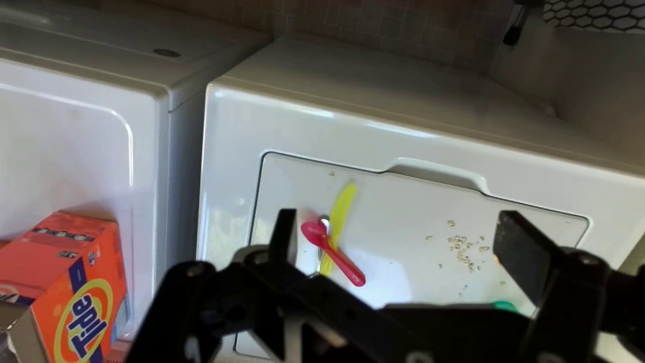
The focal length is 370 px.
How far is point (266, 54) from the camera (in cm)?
78.6
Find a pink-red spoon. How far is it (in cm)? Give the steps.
Pixel: (314, 232)
Endpoints: (304, 222), (365, 282)
Size in the image = sqrt((365 - 304)**2 + (282 - 222)**2) = 86 px
Actual size ~ 14.3 cm
Depth = focal length * actual size / size in the image = 370 * 14.3 / 86 = 61.5 cm
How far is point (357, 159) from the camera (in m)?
0.522
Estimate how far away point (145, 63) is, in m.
0.609
